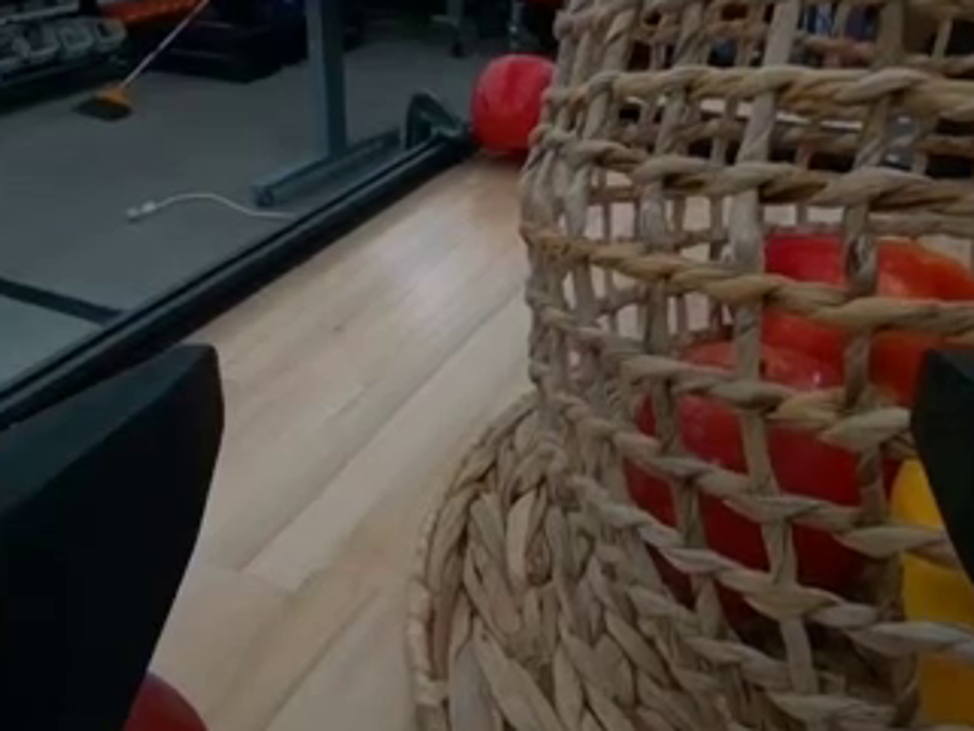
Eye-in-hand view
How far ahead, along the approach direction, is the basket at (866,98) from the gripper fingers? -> approximately 8.7 centimetres
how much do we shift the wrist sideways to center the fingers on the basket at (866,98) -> right: 5.9 centimetres
